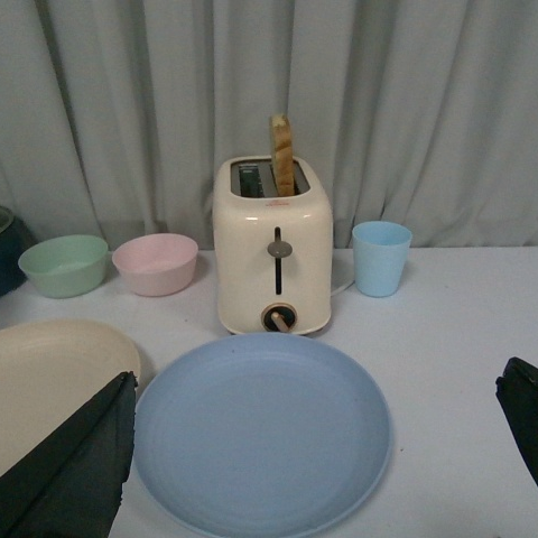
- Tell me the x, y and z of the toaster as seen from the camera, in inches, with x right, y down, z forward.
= (0.3, -1.4, 17.7)
